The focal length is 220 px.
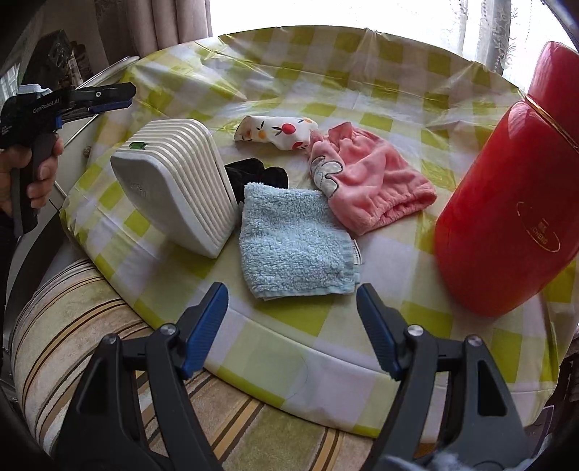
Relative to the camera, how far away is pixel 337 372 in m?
0.14

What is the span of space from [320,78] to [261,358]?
0.52m

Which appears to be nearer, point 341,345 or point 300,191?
point 341,345

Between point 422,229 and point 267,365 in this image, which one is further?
point 422,229

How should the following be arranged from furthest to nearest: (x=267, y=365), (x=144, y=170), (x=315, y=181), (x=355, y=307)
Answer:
(x=315, y=181), (x=355, y=307), (x=267, y=365), (x=144, y=170)

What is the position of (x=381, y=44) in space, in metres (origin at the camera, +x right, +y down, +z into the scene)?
(0.198, -0.401, 0.345)

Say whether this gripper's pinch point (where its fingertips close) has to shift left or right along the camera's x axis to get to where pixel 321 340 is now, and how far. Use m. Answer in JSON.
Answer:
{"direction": "right", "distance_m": 0.021}

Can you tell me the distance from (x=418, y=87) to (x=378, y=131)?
18.7 centimetres

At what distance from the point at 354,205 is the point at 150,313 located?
8.54 inches

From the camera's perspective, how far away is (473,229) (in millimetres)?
126

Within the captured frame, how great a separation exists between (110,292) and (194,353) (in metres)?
0.21

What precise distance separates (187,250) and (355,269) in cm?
16.4

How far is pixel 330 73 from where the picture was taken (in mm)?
415

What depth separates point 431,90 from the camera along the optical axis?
34.1 centimetres

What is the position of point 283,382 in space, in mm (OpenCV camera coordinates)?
(-7, 116, 135)

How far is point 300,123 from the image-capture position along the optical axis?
0.29 m

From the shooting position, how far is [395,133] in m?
0.33

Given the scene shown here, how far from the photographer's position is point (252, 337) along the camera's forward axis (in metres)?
0.16

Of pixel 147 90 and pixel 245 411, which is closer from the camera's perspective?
pixel 245 411

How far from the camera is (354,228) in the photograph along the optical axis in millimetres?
193

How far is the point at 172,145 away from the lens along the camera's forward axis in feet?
0.40

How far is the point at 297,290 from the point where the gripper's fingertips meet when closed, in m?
0.04

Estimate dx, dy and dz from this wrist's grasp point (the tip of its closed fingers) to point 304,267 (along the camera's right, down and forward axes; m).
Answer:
(0.008, -0.004, 0.039)

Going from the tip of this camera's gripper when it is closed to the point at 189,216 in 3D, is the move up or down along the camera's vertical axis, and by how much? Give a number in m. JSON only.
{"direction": "up", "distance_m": 0.042}

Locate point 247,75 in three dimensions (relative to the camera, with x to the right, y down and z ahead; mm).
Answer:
(-108, -353, 436)

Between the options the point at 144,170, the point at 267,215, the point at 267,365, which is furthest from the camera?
the point at 267,215

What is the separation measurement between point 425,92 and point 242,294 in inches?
19.62
